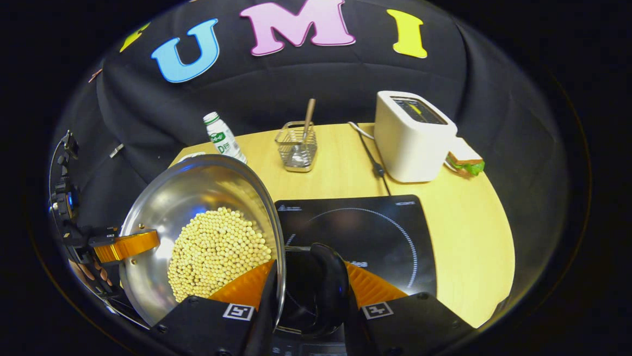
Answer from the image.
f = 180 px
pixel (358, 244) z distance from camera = 23.0 cm
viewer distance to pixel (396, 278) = 18.2 cm
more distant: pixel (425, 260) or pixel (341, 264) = pixel (425, 260)
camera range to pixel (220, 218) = 20.3 cm
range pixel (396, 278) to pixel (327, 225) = 14.2 cm
